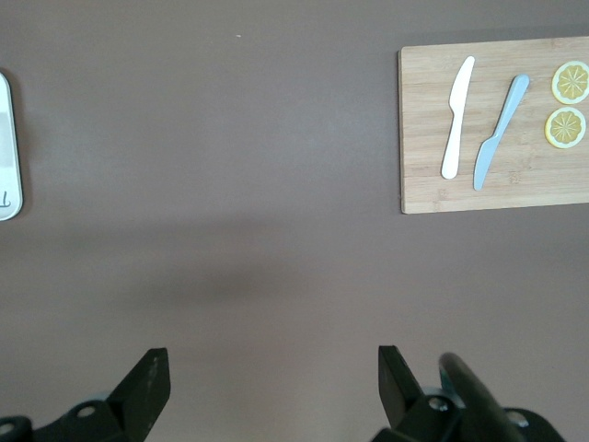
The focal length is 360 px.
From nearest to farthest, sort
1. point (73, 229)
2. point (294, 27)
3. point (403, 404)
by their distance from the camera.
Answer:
point (403, 404), point (294, 27), point (73, 229)

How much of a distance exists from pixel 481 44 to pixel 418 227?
0.273 meters

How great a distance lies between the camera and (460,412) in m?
0.100

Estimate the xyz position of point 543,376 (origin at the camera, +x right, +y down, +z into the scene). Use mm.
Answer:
(411, 256, 587)

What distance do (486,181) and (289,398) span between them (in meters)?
0.459

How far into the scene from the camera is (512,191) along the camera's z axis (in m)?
0.529

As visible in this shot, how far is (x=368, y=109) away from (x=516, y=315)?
1.333ft

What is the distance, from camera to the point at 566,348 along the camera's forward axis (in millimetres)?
581

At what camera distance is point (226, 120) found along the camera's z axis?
518 mm

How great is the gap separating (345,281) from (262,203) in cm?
17.6

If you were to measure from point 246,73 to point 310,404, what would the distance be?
1.736ft

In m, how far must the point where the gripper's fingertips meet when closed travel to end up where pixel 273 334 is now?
0.420

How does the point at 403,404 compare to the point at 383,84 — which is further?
the point at 383,84

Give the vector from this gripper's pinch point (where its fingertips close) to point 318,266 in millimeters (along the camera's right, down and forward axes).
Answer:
(45, 8, 388)

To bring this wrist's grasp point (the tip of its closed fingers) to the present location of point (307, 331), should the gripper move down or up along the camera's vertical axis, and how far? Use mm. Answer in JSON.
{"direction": "down", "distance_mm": 113}

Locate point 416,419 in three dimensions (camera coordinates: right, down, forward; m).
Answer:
(0.035, 0.058, 0.103)

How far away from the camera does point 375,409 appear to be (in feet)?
1.932

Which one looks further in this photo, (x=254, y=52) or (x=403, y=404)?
(x=254, y=52)

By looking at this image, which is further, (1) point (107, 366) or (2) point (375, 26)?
(1) point (107, 366)

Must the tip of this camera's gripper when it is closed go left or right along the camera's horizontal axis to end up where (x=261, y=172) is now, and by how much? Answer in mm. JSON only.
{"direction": "left", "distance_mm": 41}

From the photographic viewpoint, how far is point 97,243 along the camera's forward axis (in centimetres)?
53.9

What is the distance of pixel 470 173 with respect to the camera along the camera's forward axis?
522 mm

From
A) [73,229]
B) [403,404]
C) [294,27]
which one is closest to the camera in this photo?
[403,404]

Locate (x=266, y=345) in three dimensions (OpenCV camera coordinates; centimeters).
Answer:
(-4.8, 19.7, 56.8)

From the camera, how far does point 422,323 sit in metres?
0.569

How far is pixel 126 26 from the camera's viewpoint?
49.6 cm

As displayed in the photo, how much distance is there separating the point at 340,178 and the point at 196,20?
30.2cm
